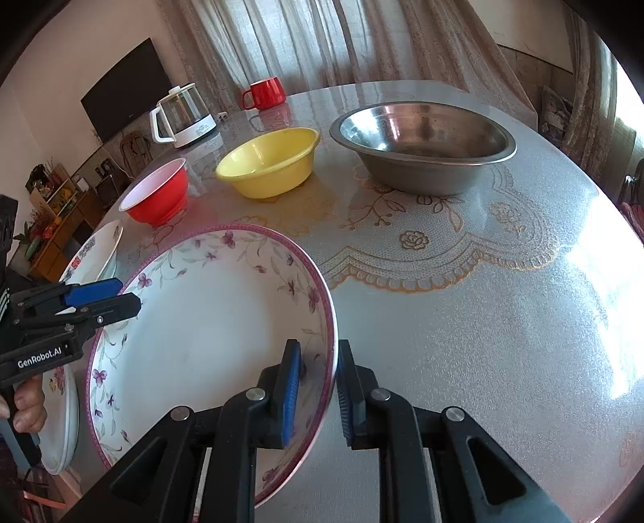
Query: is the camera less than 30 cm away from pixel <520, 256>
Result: yes
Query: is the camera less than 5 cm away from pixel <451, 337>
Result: no
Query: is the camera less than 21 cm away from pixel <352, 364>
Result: yes
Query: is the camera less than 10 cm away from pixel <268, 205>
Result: no
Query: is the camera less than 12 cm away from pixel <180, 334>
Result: no
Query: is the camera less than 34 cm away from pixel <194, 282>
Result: yes
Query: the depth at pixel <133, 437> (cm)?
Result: approximately 11.2 cm
